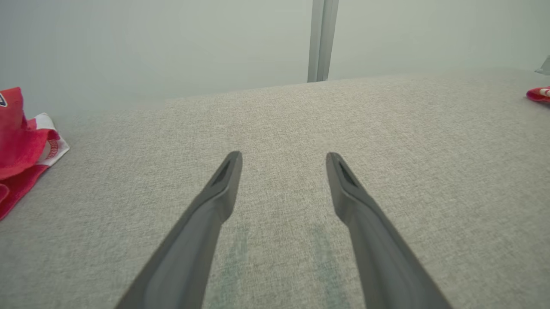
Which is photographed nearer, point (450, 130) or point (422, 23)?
point (450, 130)

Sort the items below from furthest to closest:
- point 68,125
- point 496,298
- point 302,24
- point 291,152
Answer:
point 302,24 > point 68,125 > point 291,152 > point 496,298

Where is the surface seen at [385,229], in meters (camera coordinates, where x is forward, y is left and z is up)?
(0.066, -0.035, -0.026)

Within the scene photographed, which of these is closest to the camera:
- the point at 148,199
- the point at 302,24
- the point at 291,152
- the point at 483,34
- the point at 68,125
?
the point at 148,199

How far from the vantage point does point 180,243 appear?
6.2 centimetres

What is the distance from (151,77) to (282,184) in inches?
21.95

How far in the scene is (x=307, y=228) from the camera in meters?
0.136

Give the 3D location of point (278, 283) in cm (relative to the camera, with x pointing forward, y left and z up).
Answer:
(11.2, -0.2, -7.4)

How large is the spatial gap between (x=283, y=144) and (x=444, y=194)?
13.3 cm

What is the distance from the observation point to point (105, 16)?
0.450 m

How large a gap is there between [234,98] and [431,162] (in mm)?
241

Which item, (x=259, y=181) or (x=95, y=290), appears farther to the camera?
(x=259, y=181)

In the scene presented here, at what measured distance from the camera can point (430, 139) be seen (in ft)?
0.659

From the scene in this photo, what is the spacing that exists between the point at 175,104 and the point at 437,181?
305 mm

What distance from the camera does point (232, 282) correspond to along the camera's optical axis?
113 mm

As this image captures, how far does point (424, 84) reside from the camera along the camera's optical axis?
325mm

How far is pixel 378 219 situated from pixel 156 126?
0.244 meters

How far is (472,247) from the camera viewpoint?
0.402ft

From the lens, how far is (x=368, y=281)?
62mm

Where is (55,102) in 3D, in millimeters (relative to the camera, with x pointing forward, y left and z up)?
(531, 586, 122)

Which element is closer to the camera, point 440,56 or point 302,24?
point 302,24

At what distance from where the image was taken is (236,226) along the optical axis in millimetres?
138

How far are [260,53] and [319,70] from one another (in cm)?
19.6
